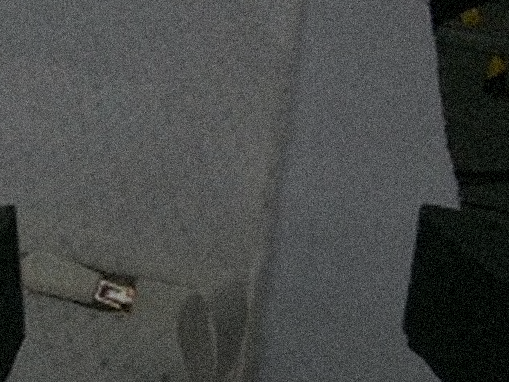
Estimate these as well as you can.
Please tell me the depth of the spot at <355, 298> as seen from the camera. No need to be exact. 6 in
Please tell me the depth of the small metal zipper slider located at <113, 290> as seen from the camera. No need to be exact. 6 in
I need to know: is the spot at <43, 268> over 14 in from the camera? no
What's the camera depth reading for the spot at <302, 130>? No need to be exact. 8 in
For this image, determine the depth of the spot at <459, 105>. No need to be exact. 47 in
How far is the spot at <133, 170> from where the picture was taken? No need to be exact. 7 in
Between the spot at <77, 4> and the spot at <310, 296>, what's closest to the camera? the spot at <310, 296>
